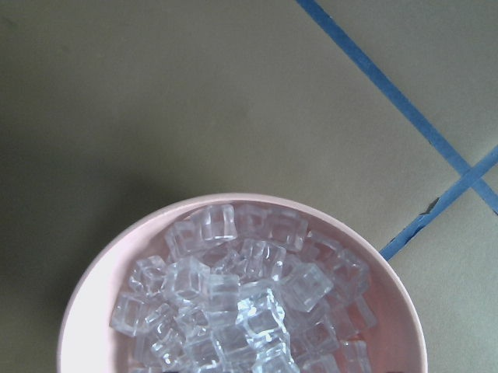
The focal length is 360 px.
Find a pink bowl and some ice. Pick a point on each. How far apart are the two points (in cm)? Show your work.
Pink bowl: pixel (90, 347), depth ~ 22.6 cm
Ice: pixel (305, 287), depth ~ 21.7 cm
Difference across the image ~ 14.0 cm
Depth difference = 22.6 - 21.7 = 0.9 cm
Straight-line distance = sqrt(difference across the image**2 + depth difference**2) = sqrt(14.0**2 + 0.9**2) = 14.0 cm
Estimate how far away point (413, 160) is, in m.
0.280
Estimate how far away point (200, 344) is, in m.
0.230
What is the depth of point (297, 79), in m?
0.277
